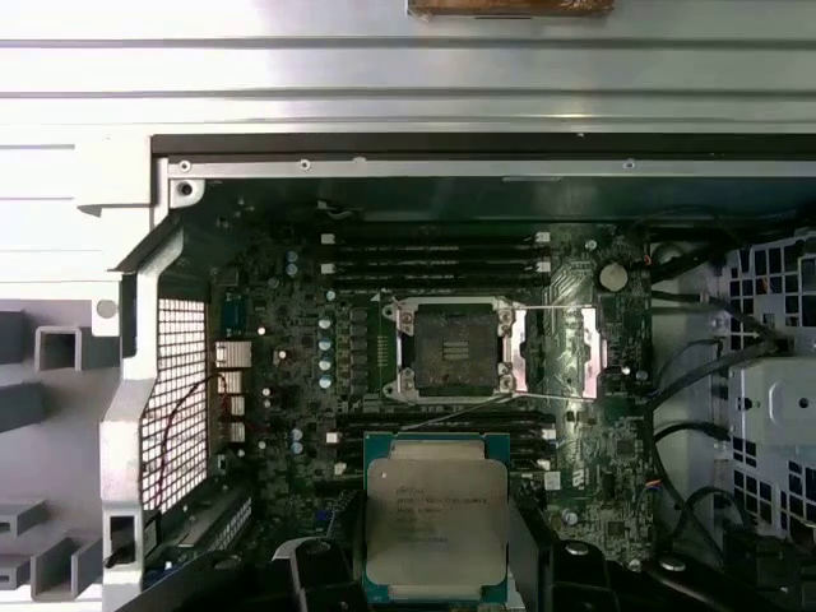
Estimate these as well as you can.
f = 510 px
(1) Before I pick it up, is the CPU socket at column 460, row 343 wider than 6 cm? (Y/N)
Solution: Y
(2) What's the as-the-crow-flies distance from the motherboard at column 361, row 328 to the CPU socket at column 460, row 343?
Solution: The actual distance between the motherboard at column 361, row 328 and the CPU socket at column 460, row 343 is close to 7.1 cm.
